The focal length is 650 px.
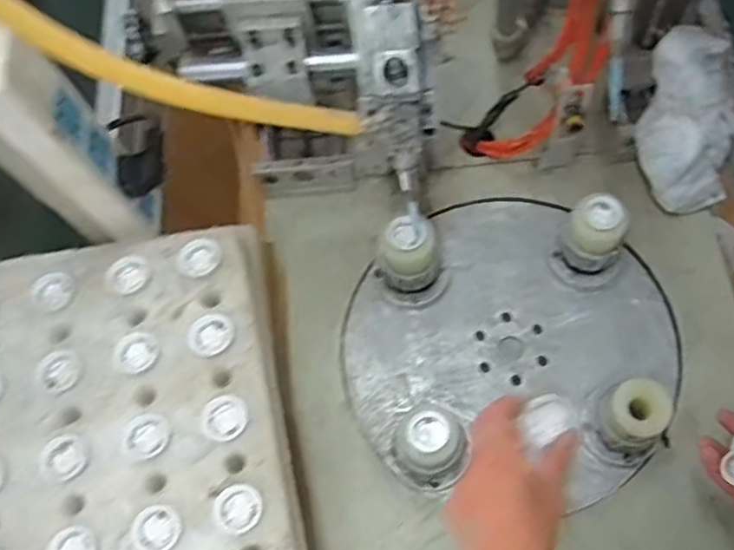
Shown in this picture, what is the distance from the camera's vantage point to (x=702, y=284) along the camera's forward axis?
0.644 meters

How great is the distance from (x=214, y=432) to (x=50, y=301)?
0.590 ft

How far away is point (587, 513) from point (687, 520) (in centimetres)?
9.5

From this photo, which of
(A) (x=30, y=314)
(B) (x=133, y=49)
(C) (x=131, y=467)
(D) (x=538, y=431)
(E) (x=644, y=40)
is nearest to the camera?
(D) (x=538, y=431)

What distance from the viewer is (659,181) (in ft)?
2.215

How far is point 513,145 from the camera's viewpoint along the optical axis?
28.96 inches

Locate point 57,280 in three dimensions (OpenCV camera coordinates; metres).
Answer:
(-0.252, 0.008, 0.589)

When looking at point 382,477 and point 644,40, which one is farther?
point 644,40

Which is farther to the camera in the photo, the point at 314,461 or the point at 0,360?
the point at 314,461

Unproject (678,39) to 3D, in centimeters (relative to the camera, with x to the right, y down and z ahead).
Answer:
(31.4, -23.7, 63.9)

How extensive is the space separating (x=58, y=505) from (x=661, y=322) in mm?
567

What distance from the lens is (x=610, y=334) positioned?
2.114 ft

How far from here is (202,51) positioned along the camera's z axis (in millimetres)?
662

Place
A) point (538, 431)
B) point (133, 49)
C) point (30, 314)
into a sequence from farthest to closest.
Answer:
1. point (133, 49)
2. point (30, 314)
3. point (538, 431)

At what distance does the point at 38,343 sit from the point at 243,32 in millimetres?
311

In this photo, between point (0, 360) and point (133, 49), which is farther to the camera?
point (133, 49)

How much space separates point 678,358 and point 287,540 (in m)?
0.423

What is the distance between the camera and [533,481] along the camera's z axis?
39.5cm

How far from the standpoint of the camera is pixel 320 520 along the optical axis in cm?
59.8

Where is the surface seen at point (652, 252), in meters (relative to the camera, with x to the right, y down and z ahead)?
(0.312, -0.026, 0.675)

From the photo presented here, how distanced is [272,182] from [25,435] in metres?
0.333

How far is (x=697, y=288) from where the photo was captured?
2.116ft

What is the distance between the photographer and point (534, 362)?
64.4cm
